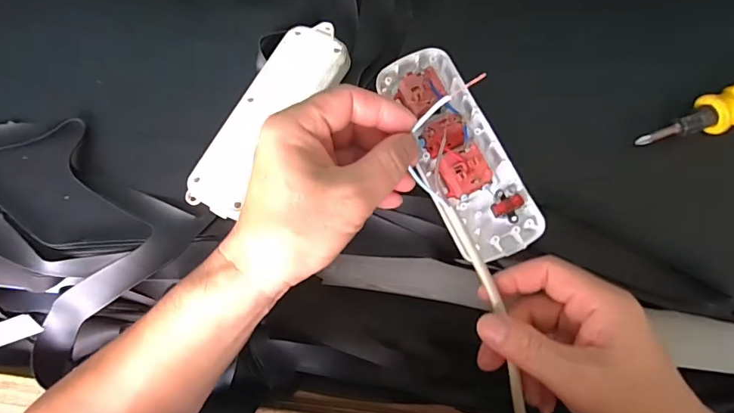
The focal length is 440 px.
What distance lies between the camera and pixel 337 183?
21.5cm

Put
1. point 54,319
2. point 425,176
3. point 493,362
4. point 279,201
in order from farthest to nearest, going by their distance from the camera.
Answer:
1. point 54,319
2. point 425,176
3. point 493,362
4. point 279,201

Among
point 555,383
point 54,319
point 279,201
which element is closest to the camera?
point 279,201

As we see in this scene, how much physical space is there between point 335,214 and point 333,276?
0.14 metres

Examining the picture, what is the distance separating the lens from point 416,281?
0.34 m

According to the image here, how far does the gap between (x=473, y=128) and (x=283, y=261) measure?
7.25 inches

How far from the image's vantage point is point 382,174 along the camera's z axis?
0.23 meters

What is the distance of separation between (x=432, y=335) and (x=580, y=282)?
118mm

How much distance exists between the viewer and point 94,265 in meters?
0.33

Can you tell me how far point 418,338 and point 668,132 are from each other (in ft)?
0.74

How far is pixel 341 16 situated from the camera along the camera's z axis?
355mm

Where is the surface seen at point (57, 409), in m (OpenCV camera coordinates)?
(-0.170, 0.111, 0.227)

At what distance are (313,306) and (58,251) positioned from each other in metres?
0.20

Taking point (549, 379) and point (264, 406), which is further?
point (264, 406)

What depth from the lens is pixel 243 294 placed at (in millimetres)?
212

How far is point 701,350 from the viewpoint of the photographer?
0.34 meters

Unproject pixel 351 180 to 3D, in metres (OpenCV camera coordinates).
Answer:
(-0.009, -0.013, 0.219)

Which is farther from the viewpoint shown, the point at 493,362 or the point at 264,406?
the point at 264,406

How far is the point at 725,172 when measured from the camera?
343 mm

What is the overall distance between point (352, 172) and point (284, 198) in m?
0.04

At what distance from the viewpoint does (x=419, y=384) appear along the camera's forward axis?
348 millimetres

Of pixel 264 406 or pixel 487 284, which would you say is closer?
pixel 487 284

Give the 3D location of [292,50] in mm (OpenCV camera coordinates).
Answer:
(-59, -121, 335)
